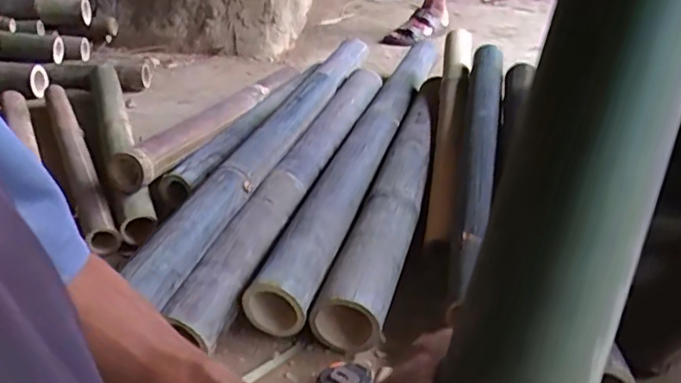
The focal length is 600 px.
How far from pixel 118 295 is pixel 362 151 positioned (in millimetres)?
677

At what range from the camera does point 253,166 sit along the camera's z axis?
0.843 metres

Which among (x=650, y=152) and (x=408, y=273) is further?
(x=408, y=273)

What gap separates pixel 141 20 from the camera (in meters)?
1.736

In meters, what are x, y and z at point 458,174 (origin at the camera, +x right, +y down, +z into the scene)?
(0.251, -0.036, 1.272)

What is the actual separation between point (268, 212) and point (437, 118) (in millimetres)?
560

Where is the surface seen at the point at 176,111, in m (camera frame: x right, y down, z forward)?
(-0.361, -0.175, 1.314)

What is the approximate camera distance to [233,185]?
2.657 feet

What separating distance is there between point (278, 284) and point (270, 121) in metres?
0.337

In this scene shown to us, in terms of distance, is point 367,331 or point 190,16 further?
point 190,16

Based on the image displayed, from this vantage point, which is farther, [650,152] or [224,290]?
[224,290]

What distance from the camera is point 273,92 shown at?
4.148 ft

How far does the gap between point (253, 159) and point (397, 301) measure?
0.987 feet

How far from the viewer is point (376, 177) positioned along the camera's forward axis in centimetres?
89.4

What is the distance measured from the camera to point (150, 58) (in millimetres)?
1679

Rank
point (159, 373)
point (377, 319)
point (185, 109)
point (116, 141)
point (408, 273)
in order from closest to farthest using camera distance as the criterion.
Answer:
point (159, 373)
point (377, 319)
point (408, 273)
point (116, 141)
point (185, 109)

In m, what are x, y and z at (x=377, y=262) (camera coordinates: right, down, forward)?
(0.046, 0.088, 0.736)

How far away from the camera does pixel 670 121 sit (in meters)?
0.221

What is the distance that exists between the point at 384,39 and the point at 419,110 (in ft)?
2.496

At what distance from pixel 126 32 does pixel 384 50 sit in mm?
776

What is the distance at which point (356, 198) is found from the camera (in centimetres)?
85.4

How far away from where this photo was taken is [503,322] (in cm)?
25.5

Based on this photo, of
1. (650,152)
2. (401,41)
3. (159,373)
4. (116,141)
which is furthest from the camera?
(401,41)
